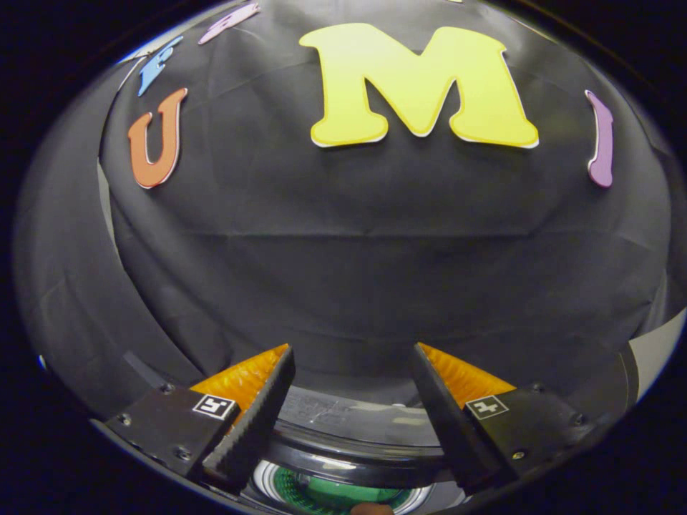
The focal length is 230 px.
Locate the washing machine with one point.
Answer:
[351,458]

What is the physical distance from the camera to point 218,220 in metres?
0.380

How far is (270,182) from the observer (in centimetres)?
32.1

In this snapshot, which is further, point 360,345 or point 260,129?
point 360,345

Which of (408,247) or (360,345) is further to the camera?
(360,345)

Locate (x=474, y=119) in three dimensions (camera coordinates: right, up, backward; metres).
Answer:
(0.158, 0.200, -0.199)

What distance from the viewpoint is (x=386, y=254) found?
13.23 inches

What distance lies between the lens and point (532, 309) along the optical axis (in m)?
0.315

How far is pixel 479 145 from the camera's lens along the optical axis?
22.6cm

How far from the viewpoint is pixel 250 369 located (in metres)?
0.108

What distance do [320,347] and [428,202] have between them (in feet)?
1.296

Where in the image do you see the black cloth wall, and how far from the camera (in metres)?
(379, 236), 0.324 metres

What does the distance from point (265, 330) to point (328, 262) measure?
27.6 cm

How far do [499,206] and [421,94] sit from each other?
7.93 inches

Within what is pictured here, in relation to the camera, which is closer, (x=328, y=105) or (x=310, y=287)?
(x=328, y=105)

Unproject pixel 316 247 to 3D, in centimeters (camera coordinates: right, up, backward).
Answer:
(-4.2, 1.9, -35.8)

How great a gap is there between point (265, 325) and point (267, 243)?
0.778 feet

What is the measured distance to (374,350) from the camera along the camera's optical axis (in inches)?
17.17

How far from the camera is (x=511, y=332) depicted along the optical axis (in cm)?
34.6
